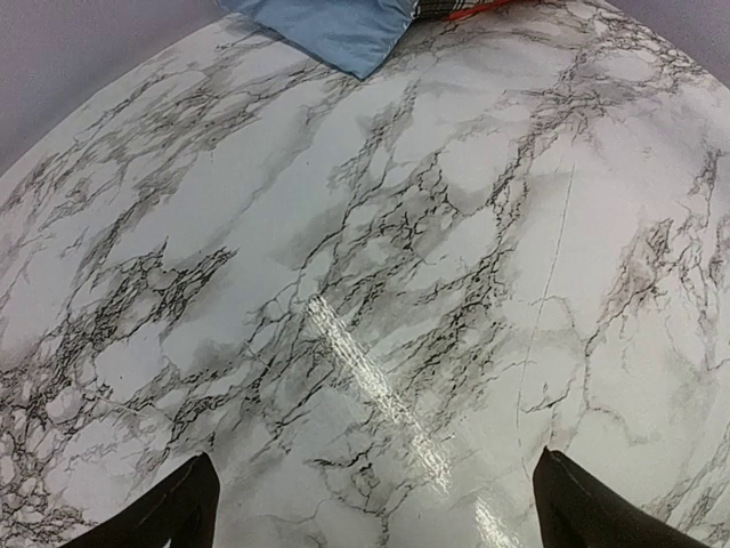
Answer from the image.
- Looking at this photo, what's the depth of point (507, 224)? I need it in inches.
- 8.9 inches
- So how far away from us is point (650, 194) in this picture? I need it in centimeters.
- 23.1 centimeters
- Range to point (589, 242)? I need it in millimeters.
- 218 millimeters
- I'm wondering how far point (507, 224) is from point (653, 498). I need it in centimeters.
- 18.9 centimeters
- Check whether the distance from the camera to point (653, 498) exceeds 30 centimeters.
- No
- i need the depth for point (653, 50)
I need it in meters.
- 0.312 meters
